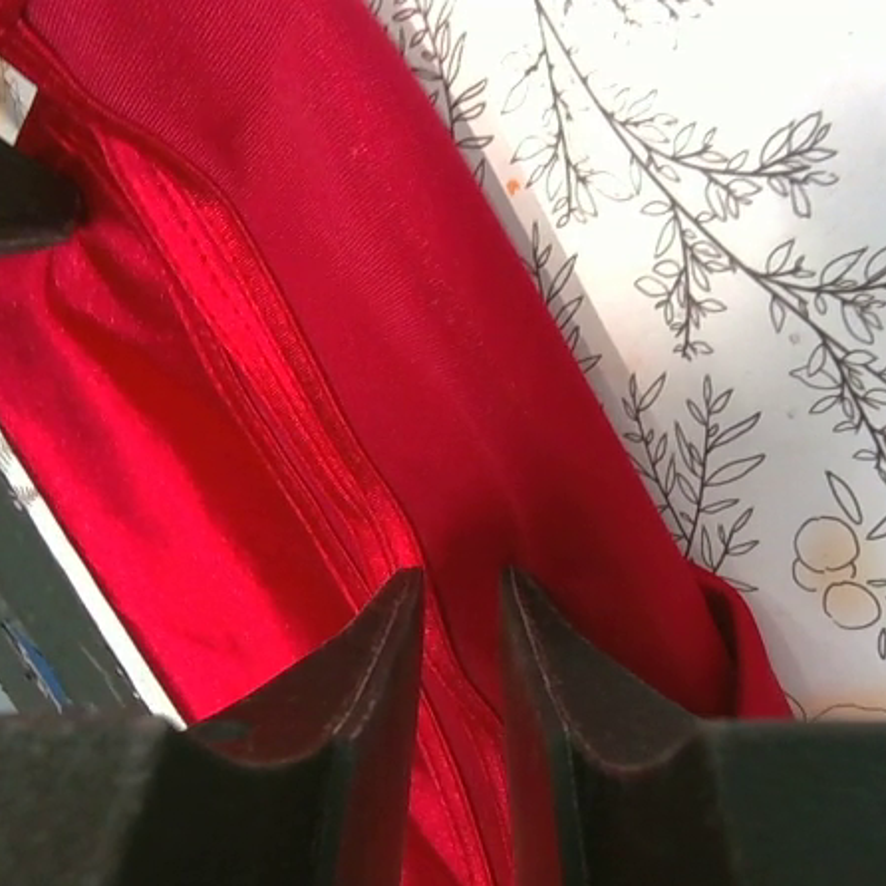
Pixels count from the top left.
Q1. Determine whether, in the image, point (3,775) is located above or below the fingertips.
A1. Below.

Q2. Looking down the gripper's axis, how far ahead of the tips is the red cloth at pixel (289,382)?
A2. Around 4 cm.

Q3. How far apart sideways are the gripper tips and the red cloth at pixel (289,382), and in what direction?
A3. 4 cm to the left.

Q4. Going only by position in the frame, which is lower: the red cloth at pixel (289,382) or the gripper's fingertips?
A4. The gripper's fingertips.

